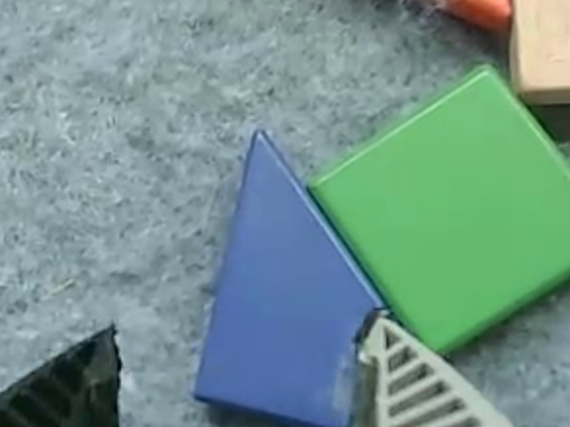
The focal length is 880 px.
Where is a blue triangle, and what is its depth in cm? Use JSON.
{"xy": [291, 305], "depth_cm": 14.1}
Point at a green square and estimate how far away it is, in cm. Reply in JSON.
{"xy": [461, 207], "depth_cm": 13.7}
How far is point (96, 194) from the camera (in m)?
0.163
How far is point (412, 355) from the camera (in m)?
0.116
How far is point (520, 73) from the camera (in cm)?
13.9
